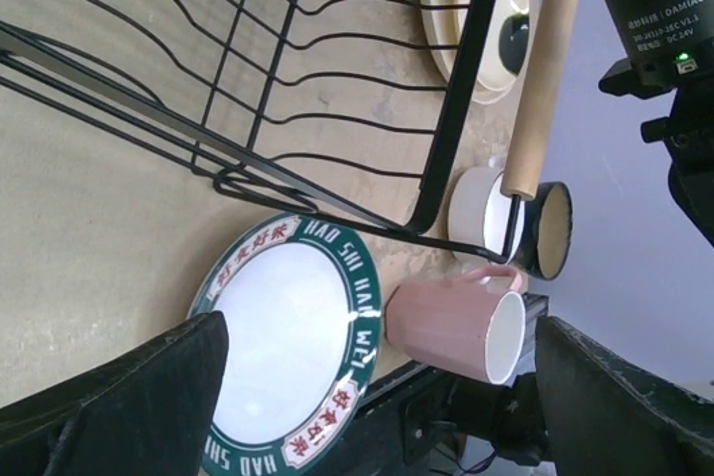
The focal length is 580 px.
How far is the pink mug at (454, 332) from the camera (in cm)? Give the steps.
True span ~ 8.2 cm
Edge pixels: (453, 371), (456, 278)
Apparent span = sqrt((456 - 453)**2 + (371 - 278)**2) = 93 px
Depth = focal length * true span / apparent span = 580 * 8.2 / 93 = 51.1 cm
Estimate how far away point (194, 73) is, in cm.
35.1
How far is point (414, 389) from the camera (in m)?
0.589
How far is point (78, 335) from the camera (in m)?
0.307
